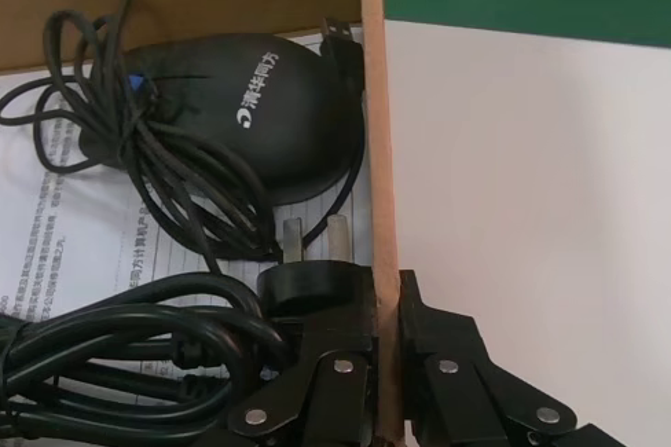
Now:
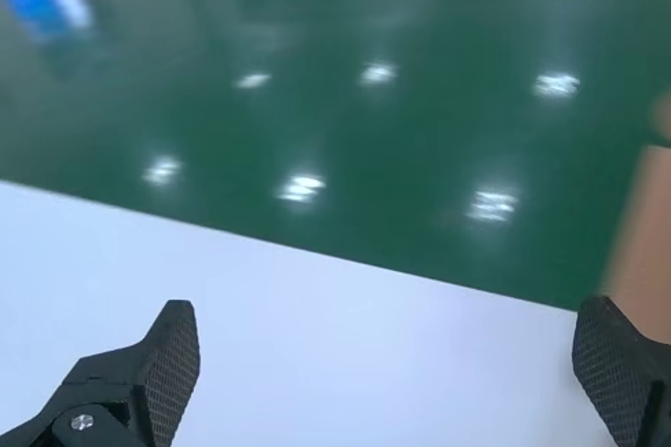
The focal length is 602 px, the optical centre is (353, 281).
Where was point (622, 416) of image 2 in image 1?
on the gripper
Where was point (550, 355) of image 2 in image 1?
out of view
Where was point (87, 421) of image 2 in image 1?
on the gripper
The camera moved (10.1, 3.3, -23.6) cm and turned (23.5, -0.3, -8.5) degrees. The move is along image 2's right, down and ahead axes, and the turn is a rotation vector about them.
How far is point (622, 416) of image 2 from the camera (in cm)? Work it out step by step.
In image 1: it moves with the camera, so can't triangulate
Estimated depth ≈ 12.4 cm
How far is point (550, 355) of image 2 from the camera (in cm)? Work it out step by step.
In image 1: out of view, so can't triangulate
Estimated depth ≈ 40.4 cm
